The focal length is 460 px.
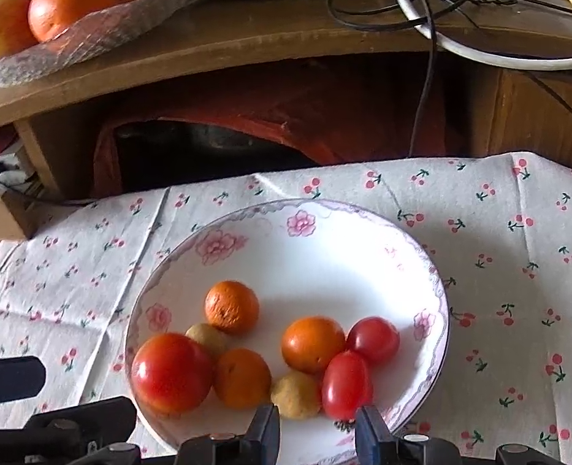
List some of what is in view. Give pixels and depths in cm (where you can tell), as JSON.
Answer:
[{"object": "large red tomato", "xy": [171, 372], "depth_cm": 21.3}, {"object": "white flowered plate", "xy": [343, 239], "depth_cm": 29.7}, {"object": "glass dish", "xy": [78, 49]}]

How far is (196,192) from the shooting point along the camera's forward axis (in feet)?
1.269

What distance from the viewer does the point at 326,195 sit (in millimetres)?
349

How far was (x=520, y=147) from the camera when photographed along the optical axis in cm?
31.9

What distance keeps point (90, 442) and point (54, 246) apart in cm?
30.5

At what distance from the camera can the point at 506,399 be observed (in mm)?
218

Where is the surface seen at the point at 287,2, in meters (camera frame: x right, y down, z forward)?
(-0.001, -0.193, 0.346)

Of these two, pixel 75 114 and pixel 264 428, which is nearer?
pixel 264 428

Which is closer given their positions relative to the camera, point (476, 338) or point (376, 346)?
point (376, 346)

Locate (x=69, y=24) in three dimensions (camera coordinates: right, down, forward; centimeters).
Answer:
(-15.2, -15.2, 27.3)

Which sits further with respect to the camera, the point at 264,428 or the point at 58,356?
the point at 58,356

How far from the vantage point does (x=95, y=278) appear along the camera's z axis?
0.345 meters

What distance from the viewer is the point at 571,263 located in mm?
268

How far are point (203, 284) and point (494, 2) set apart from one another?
1.041ft

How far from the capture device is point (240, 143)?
443mm

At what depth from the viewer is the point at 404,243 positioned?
26.8 centimetres

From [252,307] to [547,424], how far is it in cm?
18.2

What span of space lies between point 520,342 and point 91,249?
0.339m
